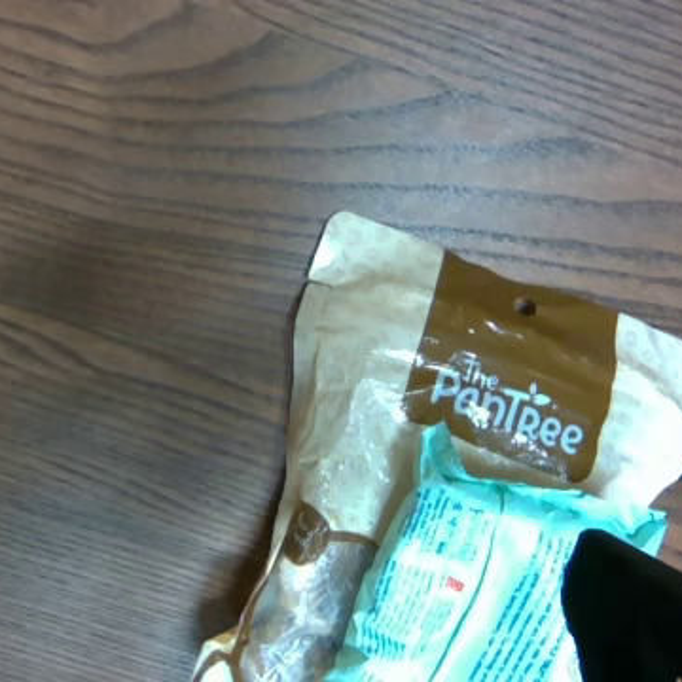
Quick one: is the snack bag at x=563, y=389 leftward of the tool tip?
No.

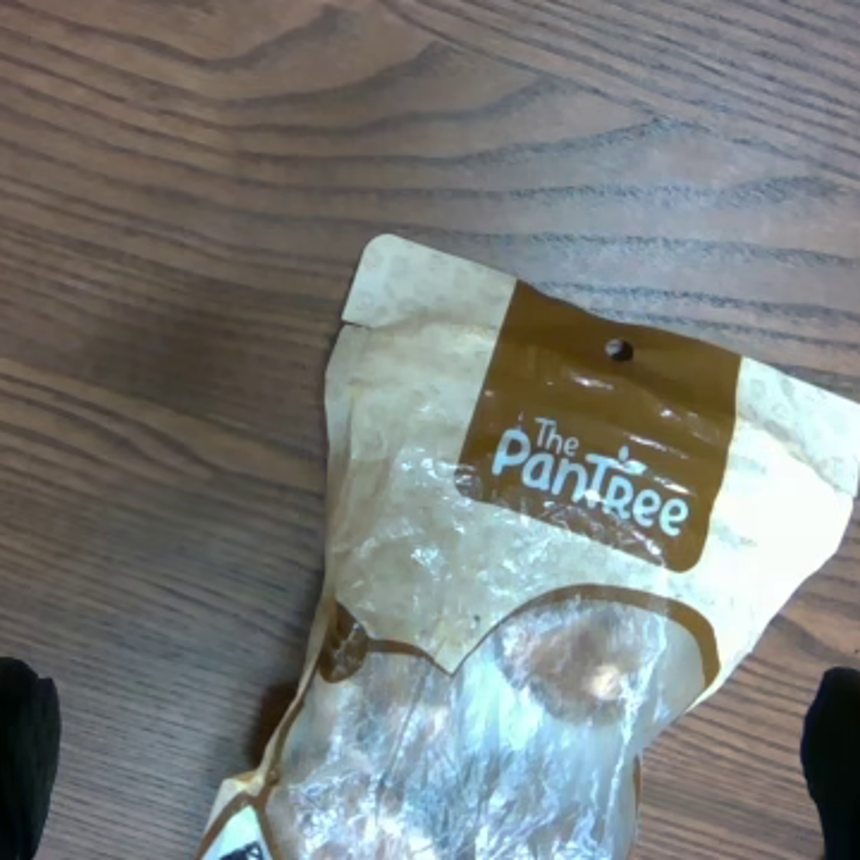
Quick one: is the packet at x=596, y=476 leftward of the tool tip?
No.

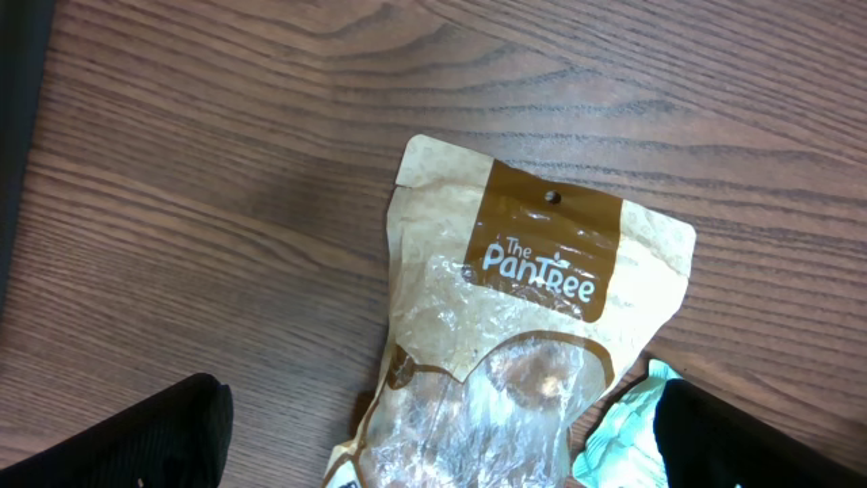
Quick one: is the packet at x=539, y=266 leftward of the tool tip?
No.

